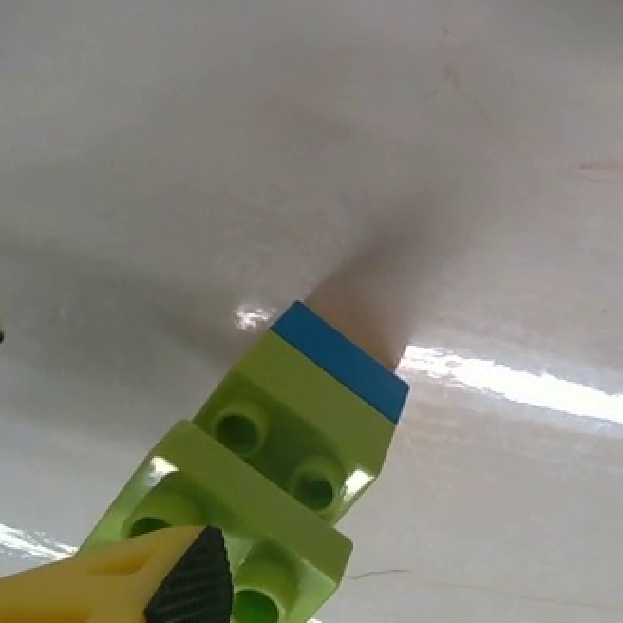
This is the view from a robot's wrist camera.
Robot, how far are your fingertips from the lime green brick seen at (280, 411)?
0.066 meters
